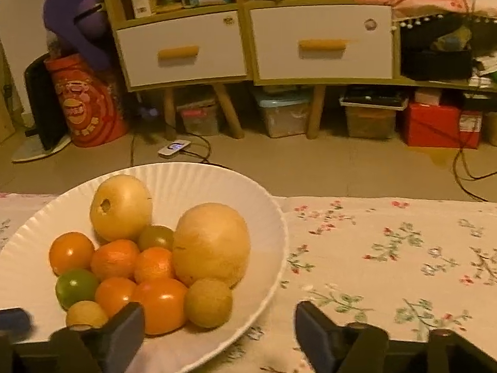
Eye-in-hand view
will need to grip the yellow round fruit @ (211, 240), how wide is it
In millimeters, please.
42 millimeters.
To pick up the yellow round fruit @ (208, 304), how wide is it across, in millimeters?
25 millimeters.
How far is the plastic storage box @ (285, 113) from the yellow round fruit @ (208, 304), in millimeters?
968 millimeters.
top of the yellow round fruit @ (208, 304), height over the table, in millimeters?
46 millimeters.
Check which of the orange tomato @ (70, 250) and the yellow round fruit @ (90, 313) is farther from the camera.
The orange tomato.
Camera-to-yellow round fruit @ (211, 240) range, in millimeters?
205 millimeters.
